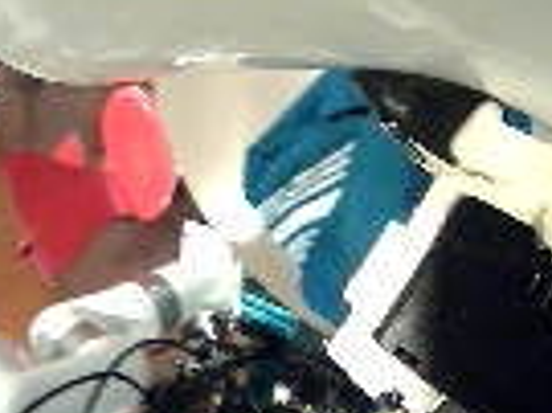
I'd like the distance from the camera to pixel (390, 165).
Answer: Maybe 7.4 in.
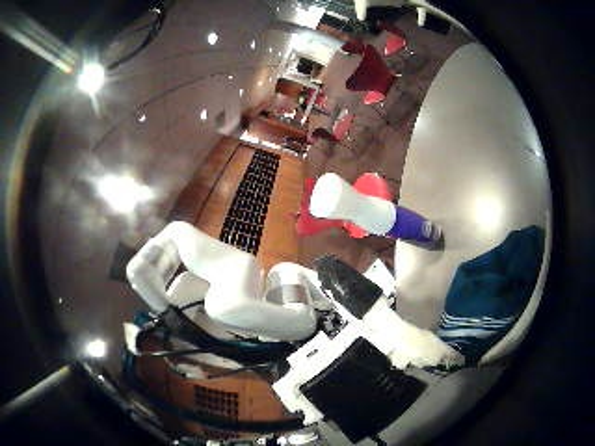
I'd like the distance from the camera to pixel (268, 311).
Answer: Maybe 7.5 in.
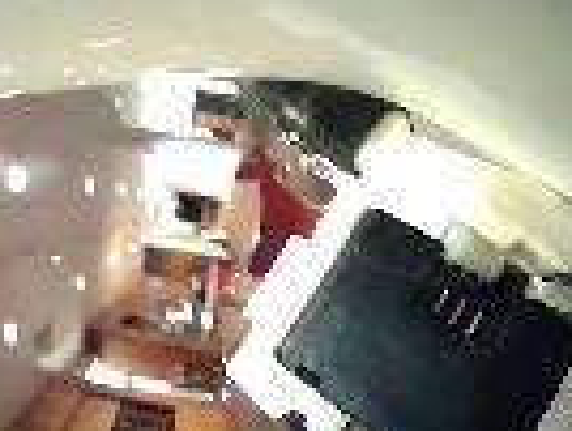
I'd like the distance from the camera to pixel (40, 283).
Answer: Maybe 122.8 in.
